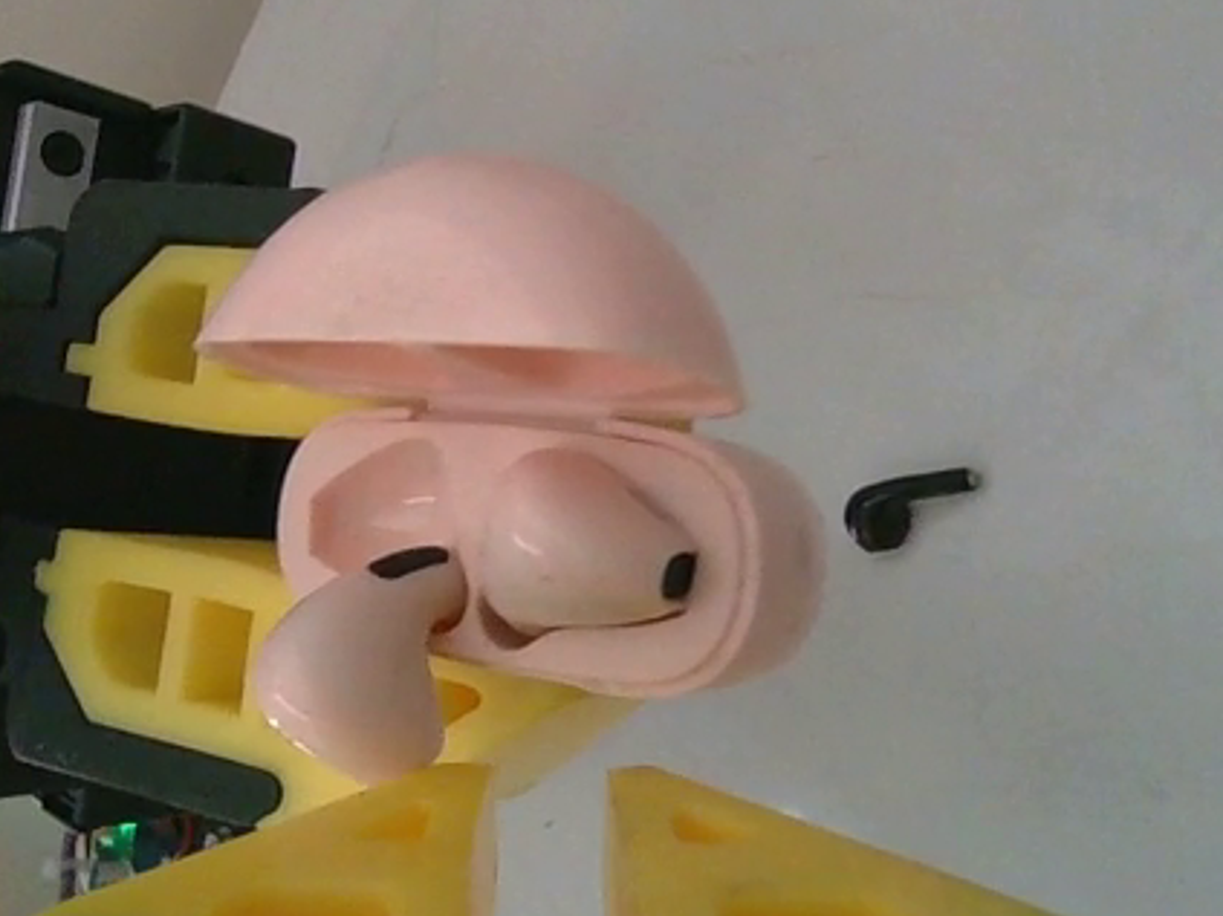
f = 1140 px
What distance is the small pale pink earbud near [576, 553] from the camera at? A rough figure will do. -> 0.08 m
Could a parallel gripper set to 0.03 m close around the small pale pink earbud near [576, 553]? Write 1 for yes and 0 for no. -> 1
